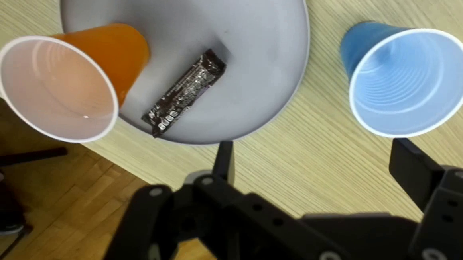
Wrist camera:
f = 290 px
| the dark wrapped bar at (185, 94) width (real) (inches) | 1.2 |
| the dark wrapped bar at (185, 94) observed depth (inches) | 13.0 |
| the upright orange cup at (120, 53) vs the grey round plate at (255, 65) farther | grey round plate |
